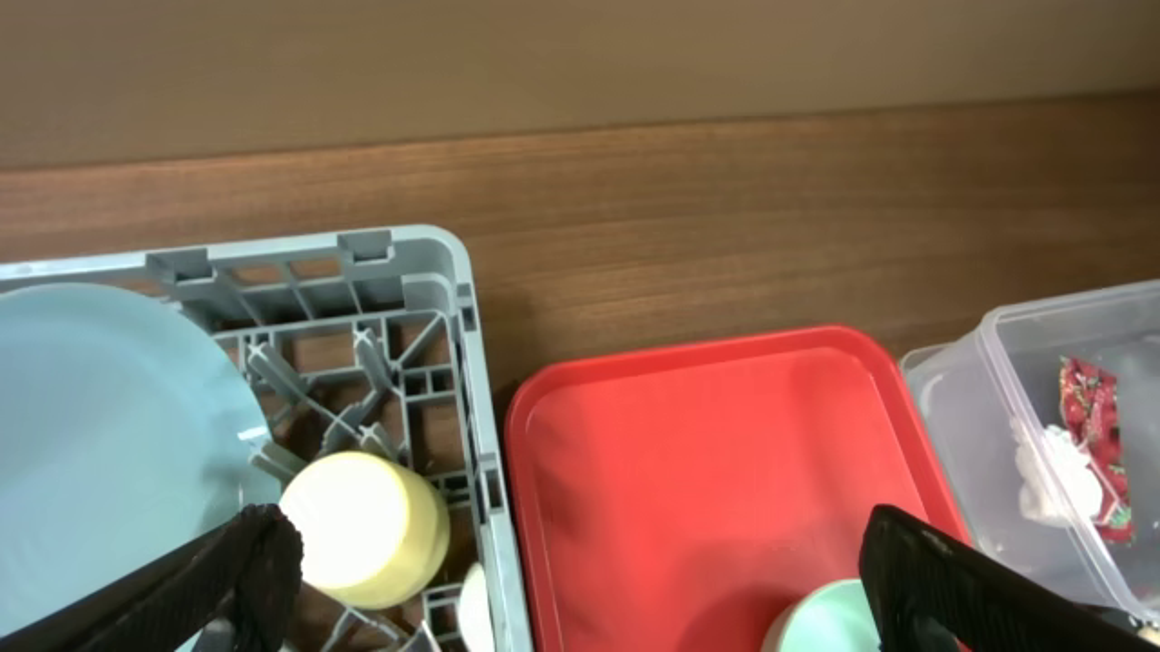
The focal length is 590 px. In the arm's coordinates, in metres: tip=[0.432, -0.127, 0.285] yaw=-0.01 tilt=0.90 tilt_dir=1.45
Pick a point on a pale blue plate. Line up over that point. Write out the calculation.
Pale blue plate: pixel (91, 451)
Spot straight below the gripper: (518, 577)
Offset right in the image: about -0.193 m
Offset up in the image: about 0.048 m
Image right, in the arm's axes = (cos(yaw), sin(yaw)) = (cos(-0.01), sin(-0.01)) = (1.000, -0.010)
Image up, in the arm's axes = (-sin(yaw), cos(yaw)) = (0.010, 1.000)
Move = offset right * image right + offset up * image up = -0.193 * (1.000, -0.010) + 0.048 * (0.010, 1.000) = (-0.193, 0.050) m
Goal = tip + move = (0.432, -0.127) + (-0.193, 0.050) = (0.239, -0.077) m
Distance to move = sqrt((-0.193)^2 + 0.050^2) = 0.199 m
Lined up to begin with (within 0.02 m)? 0.199 >= 0.02, so no
